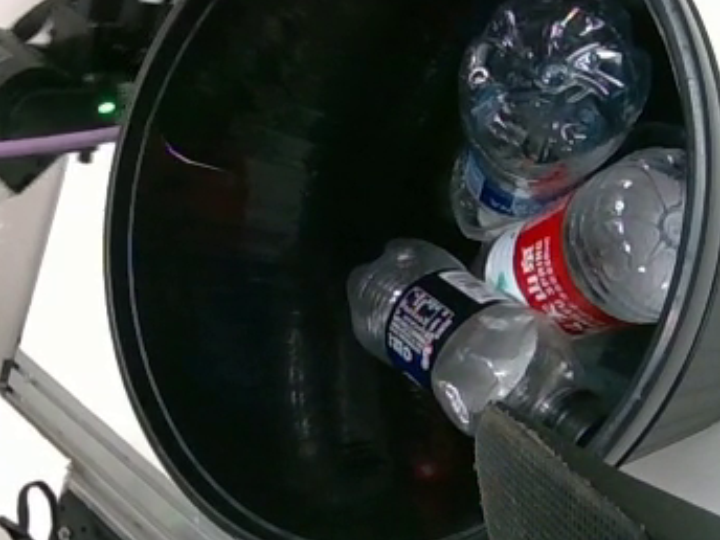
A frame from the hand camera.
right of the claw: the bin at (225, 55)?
no

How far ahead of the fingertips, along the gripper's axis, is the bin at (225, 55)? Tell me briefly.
Still 221 mm.

